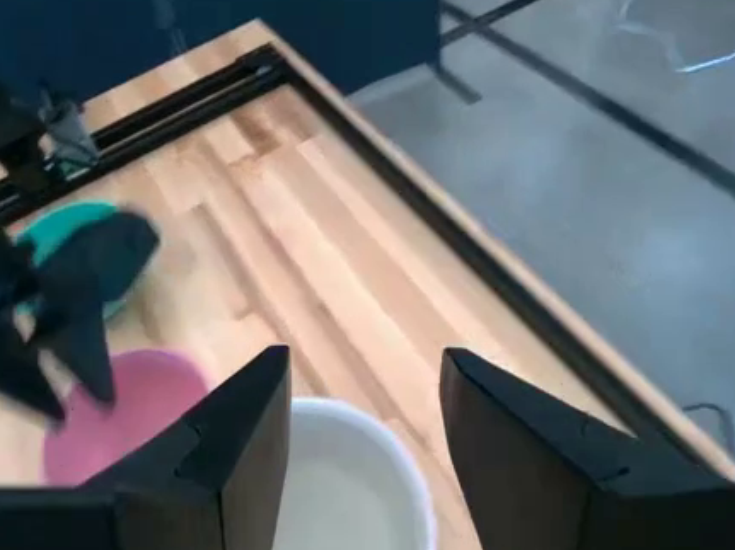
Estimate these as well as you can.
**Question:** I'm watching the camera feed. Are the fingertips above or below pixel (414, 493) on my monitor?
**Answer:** above

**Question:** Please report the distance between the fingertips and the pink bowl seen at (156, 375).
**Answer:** ~17.0 inches

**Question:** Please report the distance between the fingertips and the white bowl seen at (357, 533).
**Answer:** ~14.6 inches

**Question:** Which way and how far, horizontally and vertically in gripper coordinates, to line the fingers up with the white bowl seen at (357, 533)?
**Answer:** right: 0.9 inches; down: 11.1 inches

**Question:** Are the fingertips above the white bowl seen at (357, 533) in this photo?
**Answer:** yes

